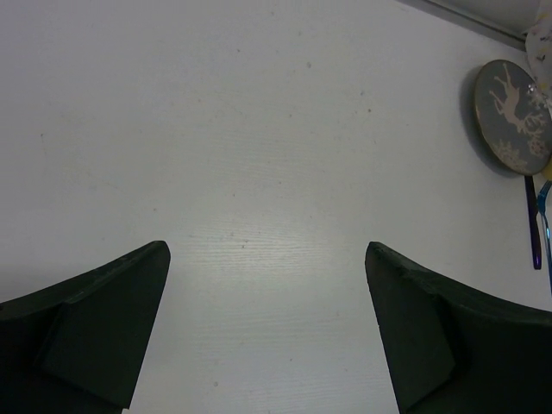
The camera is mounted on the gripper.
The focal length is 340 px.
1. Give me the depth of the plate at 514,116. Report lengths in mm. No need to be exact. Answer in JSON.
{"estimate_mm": 599}
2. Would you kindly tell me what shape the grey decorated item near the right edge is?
It is round, like a disc.
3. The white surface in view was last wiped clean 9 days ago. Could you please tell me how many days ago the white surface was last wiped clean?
The white surface was last wiped clean 9 days ago.
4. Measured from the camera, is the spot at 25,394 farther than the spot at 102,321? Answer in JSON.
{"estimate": false}
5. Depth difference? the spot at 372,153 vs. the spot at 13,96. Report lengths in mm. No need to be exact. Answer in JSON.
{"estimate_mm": 155}
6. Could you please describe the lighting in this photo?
Dim, with a soft sheen.
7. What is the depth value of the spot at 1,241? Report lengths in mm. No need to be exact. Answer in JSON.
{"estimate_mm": 287}
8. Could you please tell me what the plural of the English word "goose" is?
The plural of "goose" is "geese".
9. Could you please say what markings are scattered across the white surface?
Small dark specks.
